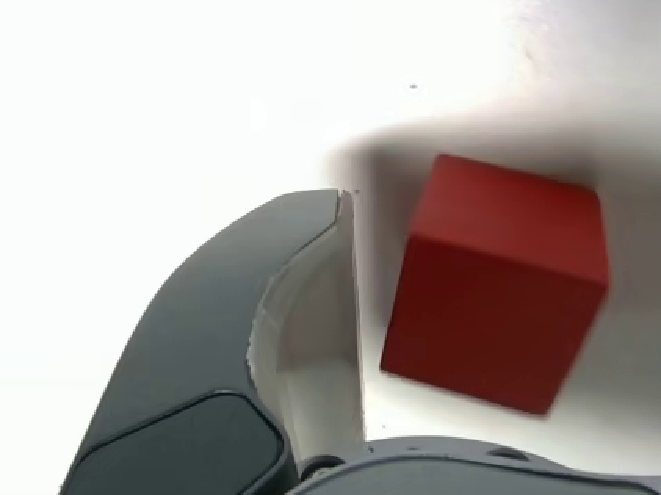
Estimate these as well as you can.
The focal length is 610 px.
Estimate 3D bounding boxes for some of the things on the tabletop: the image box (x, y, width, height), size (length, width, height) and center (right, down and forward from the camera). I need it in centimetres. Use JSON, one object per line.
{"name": "red cube", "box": [381, 155, 228, 259], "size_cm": [3.8, 3.1, 4.9], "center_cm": [3.7, 0.5, 13.9]}

